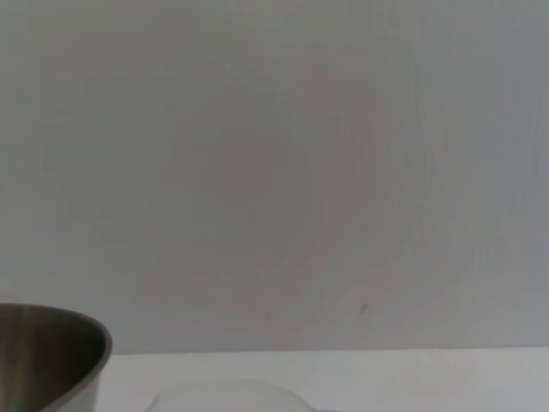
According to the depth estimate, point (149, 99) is 16 inches from the camera.
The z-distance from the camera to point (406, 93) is 16 inches.
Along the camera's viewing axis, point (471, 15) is 16 inches out.
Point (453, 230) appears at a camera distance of 17 inches.
